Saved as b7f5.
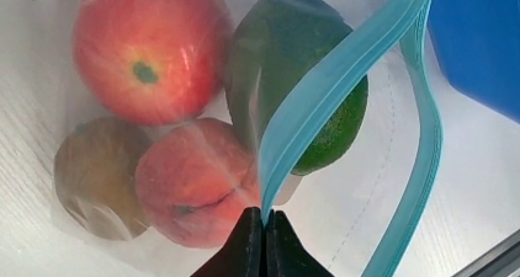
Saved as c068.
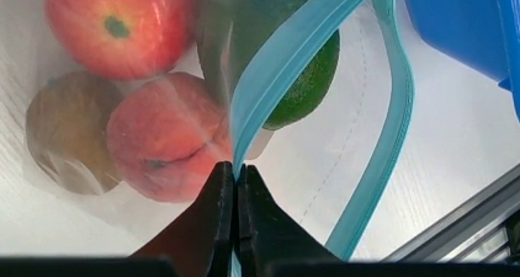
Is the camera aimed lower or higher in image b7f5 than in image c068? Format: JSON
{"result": "higher"}
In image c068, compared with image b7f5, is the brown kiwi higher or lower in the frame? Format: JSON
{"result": "higher"}
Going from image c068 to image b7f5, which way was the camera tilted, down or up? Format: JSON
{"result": "up"}
